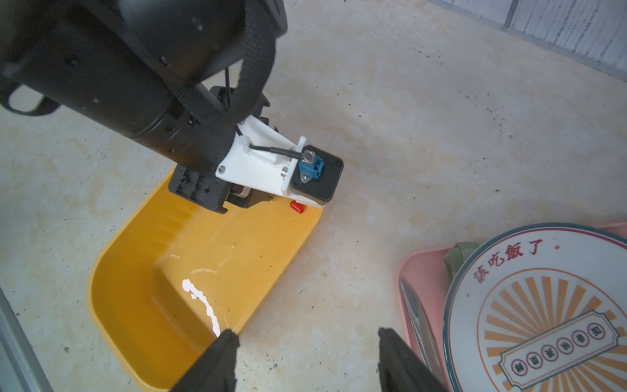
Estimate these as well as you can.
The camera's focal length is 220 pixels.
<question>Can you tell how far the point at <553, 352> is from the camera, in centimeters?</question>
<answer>19.4 centimeters.</answer>
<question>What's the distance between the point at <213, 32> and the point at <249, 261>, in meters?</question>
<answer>0.223 meters.</answer>
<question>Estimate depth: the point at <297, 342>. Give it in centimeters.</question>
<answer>24.0 centimeters.</answer>
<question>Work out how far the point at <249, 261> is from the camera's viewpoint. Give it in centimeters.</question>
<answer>26.8 centimeters.</answer>
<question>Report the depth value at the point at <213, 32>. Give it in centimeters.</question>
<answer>8.7 centimeters.</answer>
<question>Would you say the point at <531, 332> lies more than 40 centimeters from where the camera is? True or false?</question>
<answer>False.</answer>
